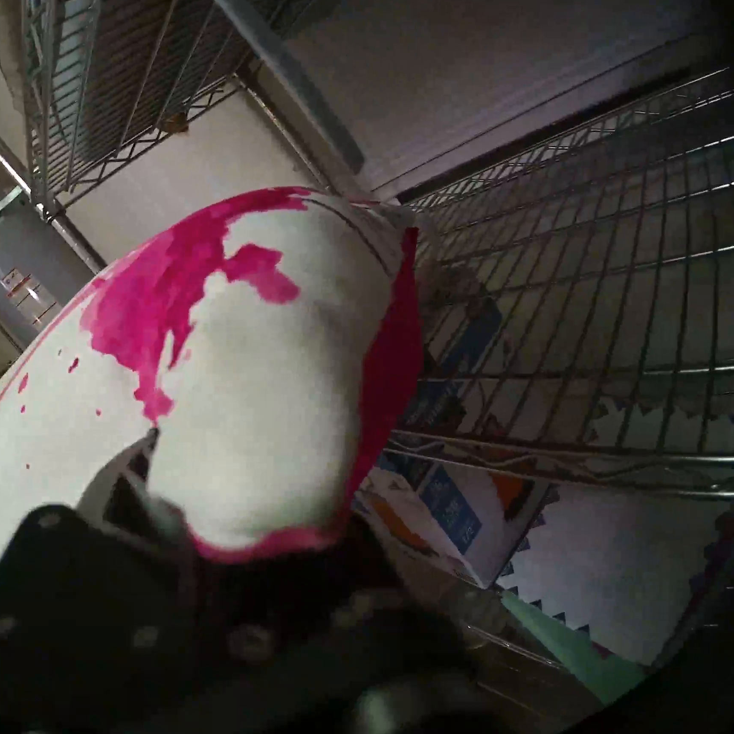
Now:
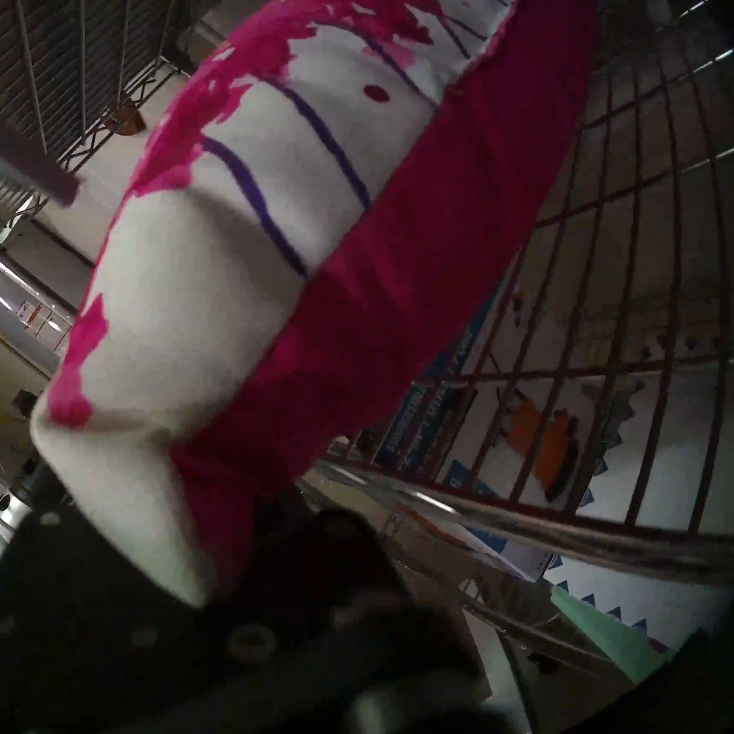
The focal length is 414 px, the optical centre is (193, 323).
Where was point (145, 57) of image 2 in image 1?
[223, 70]
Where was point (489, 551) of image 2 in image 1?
[453, 552]
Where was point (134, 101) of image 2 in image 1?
[196, 106]
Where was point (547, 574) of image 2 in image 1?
[500, 580]
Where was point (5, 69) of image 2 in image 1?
[136, 52]
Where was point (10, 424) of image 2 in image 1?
out of view
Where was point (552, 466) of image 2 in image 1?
[512, 490]
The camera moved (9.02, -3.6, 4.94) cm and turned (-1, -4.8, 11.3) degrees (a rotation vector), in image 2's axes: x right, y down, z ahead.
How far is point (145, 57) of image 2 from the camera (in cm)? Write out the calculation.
Match in image 1: (223, 70)
Lens distortion: too large to triangulate
Depth by eye ≈ 57.3 cm
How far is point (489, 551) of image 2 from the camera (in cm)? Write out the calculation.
Match in image 1: (453, 552)
Lens distortion: too large to triangulate
Depth by eye ≈ 36.2 cm
